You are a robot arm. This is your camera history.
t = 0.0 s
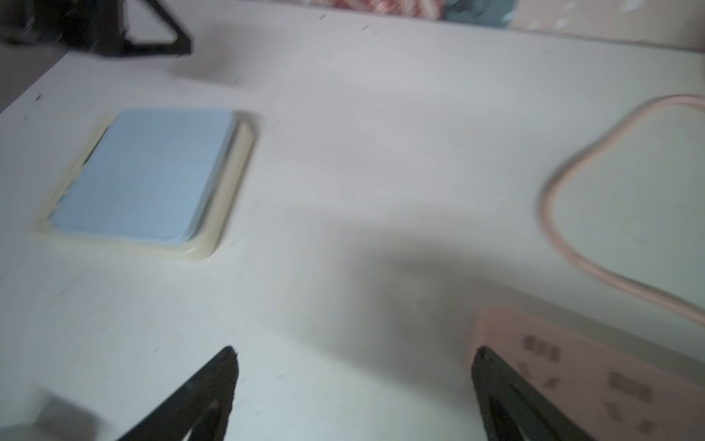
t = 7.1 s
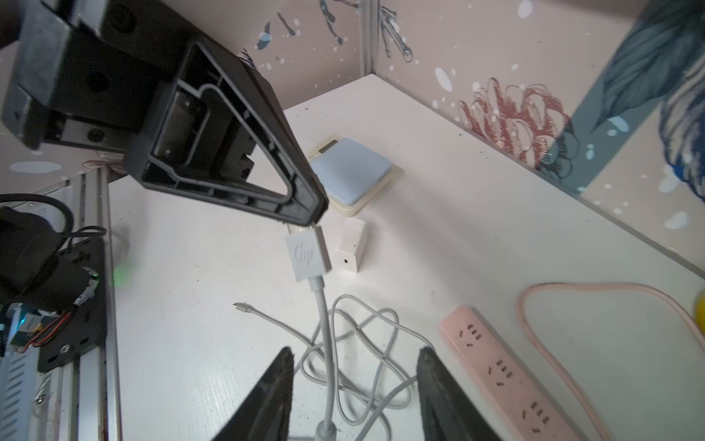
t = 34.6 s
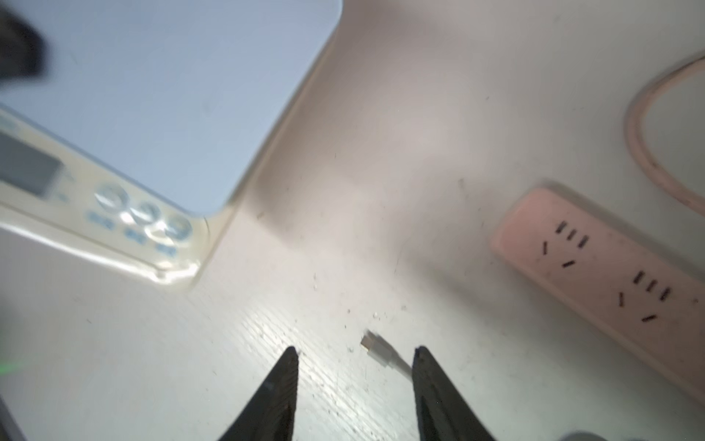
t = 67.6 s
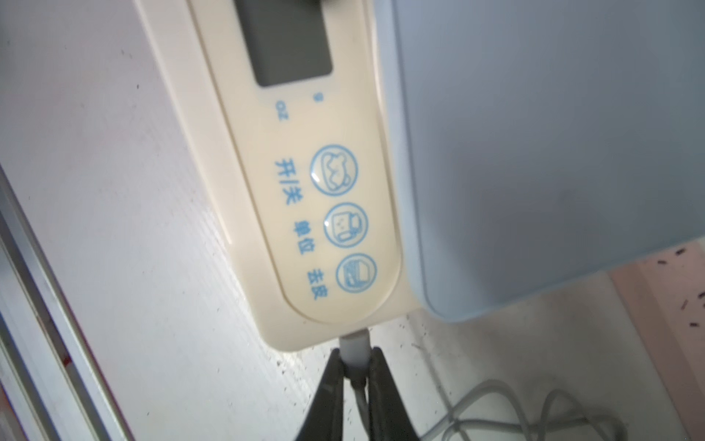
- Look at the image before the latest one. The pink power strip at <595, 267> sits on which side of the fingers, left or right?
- right
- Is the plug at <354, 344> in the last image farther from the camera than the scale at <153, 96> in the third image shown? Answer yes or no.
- no
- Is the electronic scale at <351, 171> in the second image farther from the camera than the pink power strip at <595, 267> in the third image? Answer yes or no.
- yes
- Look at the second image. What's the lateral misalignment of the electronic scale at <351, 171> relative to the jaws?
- left 0.009 meters
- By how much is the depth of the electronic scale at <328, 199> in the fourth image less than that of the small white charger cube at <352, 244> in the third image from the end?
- 0.278 meters
